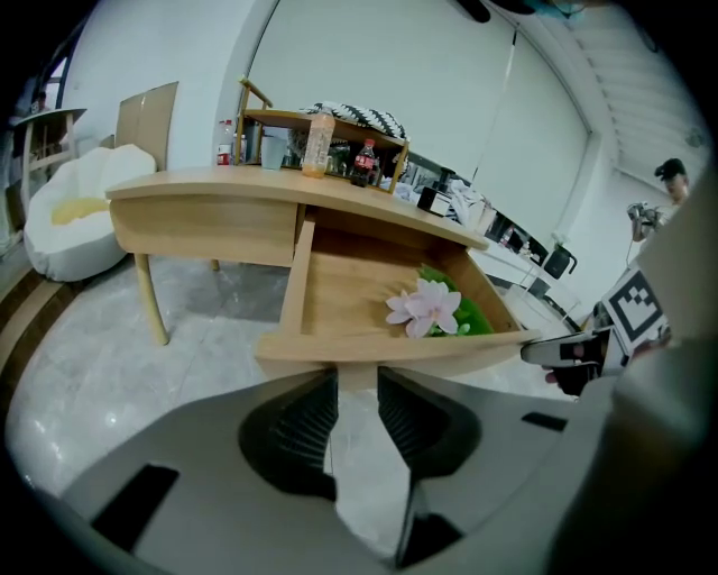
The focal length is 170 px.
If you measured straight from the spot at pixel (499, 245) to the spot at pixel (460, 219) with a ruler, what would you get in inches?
Approx. 27.1 in.
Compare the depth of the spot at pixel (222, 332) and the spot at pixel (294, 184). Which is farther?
The spot at pixel (222, 332).
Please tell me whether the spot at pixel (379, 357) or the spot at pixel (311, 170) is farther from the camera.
The spot at pixel (311, 170).
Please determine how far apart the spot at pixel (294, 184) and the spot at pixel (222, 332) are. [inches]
Approx. 20.0 in.
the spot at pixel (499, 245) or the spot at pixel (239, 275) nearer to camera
The spot at pixel (239, 275).
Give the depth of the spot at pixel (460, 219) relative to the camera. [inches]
Approx. 40.9 in.
